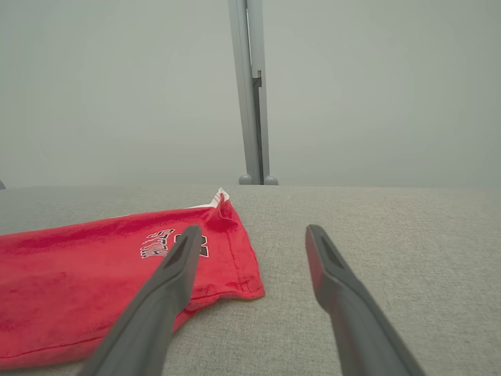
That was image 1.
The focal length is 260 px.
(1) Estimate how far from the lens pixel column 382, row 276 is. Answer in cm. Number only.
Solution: 21.3
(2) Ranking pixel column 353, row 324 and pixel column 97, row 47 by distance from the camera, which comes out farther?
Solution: pixel column 97, row 47
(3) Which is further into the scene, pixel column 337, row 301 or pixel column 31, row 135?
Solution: pixel column 31, row 135
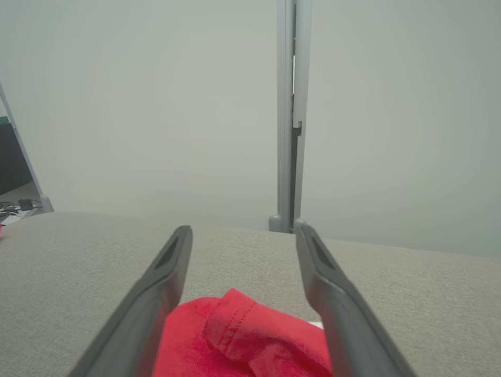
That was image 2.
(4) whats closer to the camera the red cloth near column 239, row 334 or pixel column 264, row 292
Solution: red cloth near column 239, row 334
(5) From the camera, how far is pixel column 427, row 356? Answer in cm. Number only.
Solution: 21.4
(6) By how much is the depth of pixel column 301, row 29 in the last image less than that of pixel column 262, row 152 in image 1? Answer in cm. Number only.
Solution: 15.7
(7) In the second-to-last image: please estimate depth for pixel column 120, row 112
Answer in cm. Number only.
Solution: 74.4
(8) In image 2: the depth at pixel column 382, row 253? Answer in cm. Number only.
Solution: 37.5
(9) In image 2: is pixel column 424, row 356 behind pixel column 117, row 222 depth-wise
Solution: no
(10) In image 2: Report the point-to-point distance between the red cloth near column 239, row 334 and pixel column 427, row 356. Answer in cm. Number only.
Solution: 18.6
